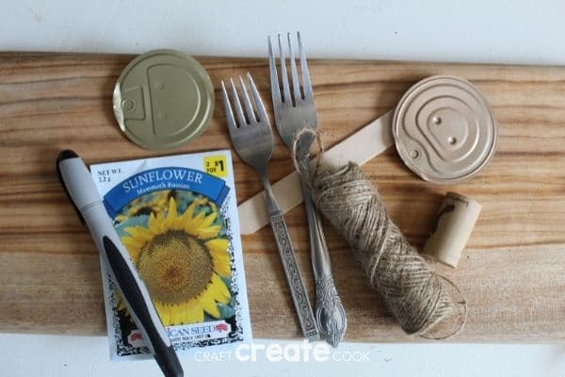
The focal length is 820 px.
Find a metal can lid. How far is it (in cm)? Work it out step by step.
Position in the image: (444, 129)
Edges: (424, 79), (464, 178)
Span in pixels = √((464 − 424)² + (178 − 79)²) = 107 px
Real span ≈ 6.7 cm
Depth = focal length × real span ÷ span in pixels = 820 × 6.7 ÷ 107 = 51.3 cm
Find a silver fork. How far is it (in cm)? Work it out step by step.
Position in the image: (288, 129)
Edges: (280, 36), (336, 344)
Span in pixels = √((336 − 280)² + (344 − 36)²) = 313 px
Real span ≈ 19.6 cm
Depth = focal length × real span ÷ span in pixels = 820 × 19.6 ÷ 313 = 51.3 cm
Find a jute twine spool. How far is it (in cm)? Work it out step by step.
Position in the image: (381, 248)
Edges: (297, 137), (449, 335)
Span in pixels = √((449 − 297)² + (335 − 137)²) = 250 px
Real span ≈ 14.9 cm
Depth = focal length × real span ÷ span in pixels = 820 × 14.9 ÷ 250 = 48.9 cm
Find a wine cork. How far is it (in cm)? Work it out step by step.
Position in the image: (452, 228)
Edges: (439, 260), (465, 196)
Span in pixels = √((465 − 439)² + (260 − 196)²) = 69 px
Real span ≈ 4.2 cm
Depth = focal length × real span ÷ span in pixels = 820 × 4.2 ÷ 69 = 49.9 cm
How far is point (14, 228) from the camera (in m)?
0.523
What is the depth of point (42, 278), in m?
0.520
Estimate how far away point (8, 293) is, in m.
0.522
